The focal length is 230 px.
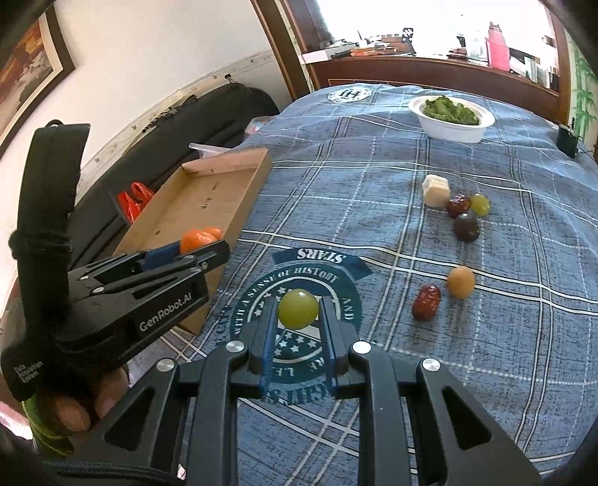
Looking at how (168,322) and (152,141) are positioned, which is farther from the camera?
(152,141)

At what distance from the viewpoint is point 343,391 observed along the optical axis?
62 millimetres

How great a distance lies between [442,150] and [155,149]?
1.195 m

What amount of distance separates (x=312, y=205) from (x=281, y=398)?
0.212 meters

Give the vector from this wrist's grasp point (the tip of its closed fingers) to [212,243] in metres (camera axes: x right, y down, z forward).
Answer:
(-0.062, -0.039, 0.030)

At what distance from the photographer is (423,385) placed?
0.179ft

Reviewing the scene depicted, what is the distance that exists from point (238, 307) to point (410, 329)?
0.511ft

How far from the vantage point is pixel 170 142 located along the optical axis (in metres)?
0.961

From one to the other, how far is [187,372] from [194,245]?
0.114 m

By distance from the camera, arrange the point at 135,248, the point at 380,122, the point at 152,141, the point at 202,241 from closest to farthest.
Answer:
the point at 202,241 < the point at 135,248 < the point at 380,122 < the point at 152,141

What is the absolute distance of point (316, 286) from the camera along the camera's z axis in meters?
0.203

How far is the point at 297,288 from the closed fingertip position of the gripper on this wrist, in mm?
79

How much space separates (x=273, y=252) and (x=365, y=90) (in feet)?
1.793

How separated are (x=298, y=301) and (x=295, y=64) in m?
1.537

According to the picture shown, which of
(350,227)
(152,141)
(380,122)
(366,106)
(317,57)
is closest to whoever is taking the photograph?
(350,227)

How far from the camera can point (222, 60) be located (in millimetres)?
1055

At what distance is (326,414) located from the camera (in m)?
0.130

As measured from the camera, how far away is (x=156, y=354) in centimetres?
19.7

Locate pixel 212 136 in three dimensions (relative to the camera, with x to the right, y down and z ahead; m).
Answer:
(-0.440, -0.582, 1.058)

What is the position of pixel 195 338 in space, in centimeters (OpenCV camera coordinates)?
(-10.2, 9.3, 20.5)

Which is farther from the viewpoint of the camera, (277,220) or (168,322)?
(277,220)

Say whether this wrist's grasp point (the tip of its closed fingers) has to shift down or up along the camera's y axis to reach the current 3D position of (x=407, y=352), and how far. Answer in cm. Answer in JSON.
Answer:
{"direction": "down", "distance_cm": 4.1}

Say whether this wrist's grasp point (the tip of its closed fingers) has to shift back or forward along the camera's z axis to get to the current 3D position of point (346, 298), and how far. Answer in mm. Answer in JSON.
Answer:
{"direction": "forward", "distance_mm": 57}

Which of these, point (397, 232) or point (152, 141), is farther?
point (152, 141)

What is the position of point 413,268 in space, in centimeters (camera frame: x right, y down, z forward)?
(10.2, 1.9, 18.2)

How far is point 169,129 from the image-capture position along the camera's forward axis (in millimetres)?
952

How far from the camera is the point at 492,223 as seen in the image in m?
0.175
